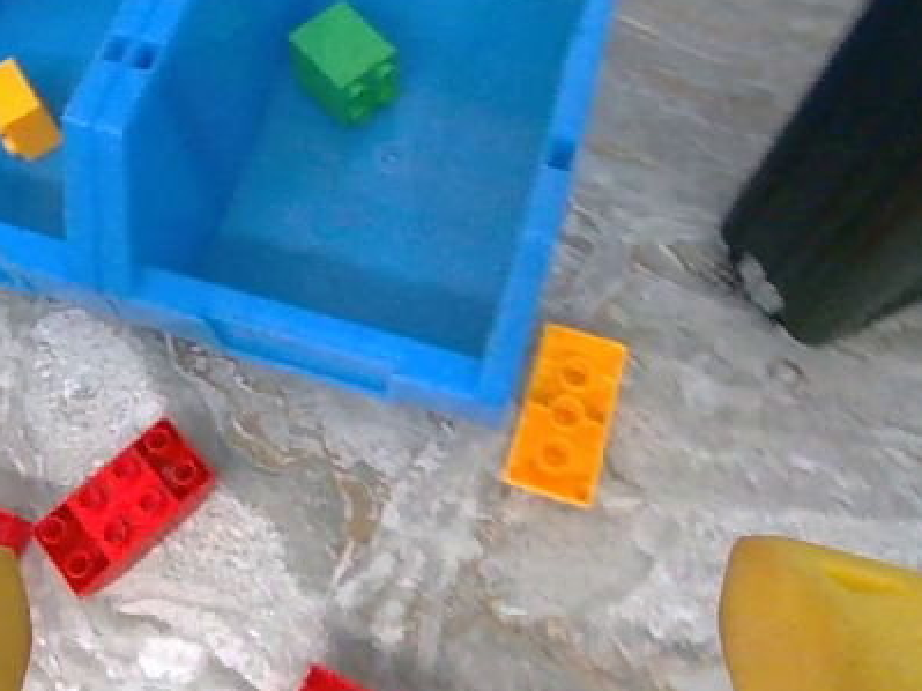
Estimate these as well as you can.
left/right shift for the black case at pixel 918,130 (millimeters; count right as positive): +146
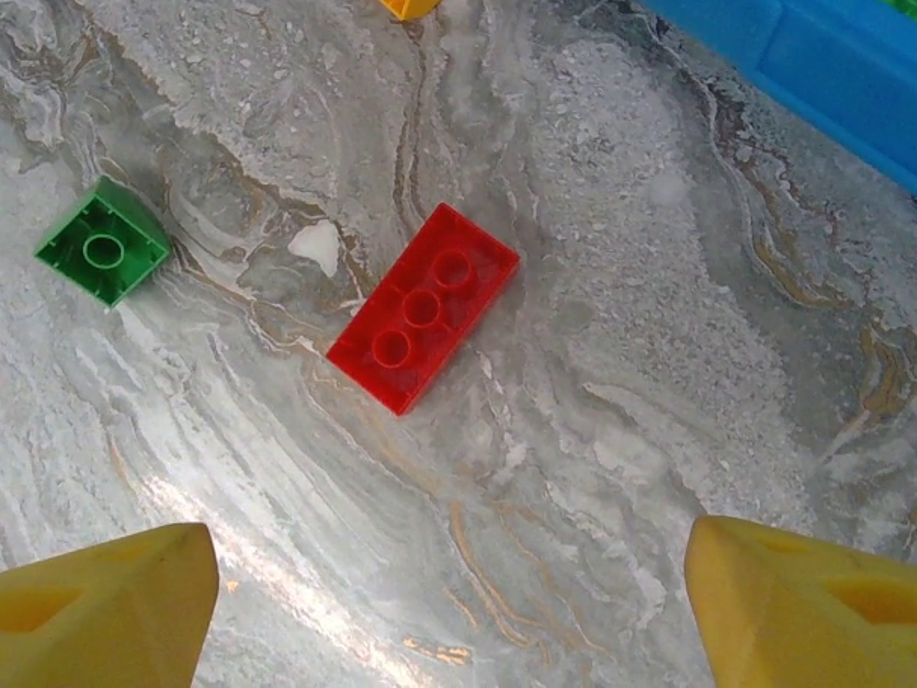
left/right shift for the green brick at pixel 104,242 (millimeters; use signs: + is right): -127
